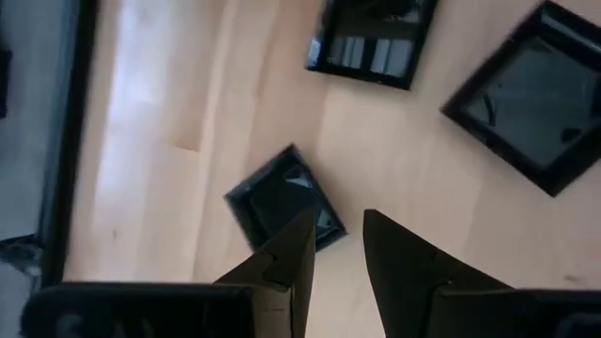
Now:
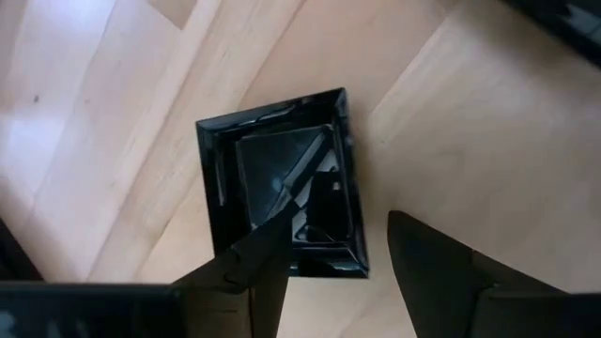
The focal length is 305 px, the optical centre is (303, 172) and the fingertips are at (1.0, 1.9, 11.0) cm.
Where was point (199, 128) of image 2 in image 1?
[226, 197]
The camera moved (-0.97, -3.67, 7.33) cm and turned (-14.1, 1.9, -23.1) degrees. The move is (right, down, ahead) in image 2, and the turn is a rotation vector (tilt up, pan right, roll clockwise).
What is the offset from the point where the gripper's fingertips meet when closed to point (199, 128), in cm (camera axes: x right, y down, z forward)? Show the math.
Same point in image 1: (226, 197)
Lens distortion: small
With the camera's turn undone = (226, 197) rotated by (14.1, -1.9, 23.1) degrees = (225, 88)
Shift in y = 88 - 128 = -40 px
Pixels from centre = 88 - 172 = -84 px
Depth = (focal length · move down - pixels from centre · move ahead) / shift = (305 · (-3.67) - (-84) · 7.33) / (-40) = (-1119.35 - (-615.72)) / (-40) = -503.63 / (-40) = 12.6 cm
Right of the camera = (x - centre x) · depth / focal length = (199 - 303) · 12.6 / 305 = -4.3 cm
Down from the camera = (y - centre y) · depth / focal length = (128 - 172) · 12.6 / 305 = -1.8 cm
Offset = (right, down, depth) - fingertips = (-4.3, -1.8, 12.6) - (1.0, 1.9, 11.0) = (-5.3, -3.7, 1.6) cm
Would closing now pinch that exact spot? no
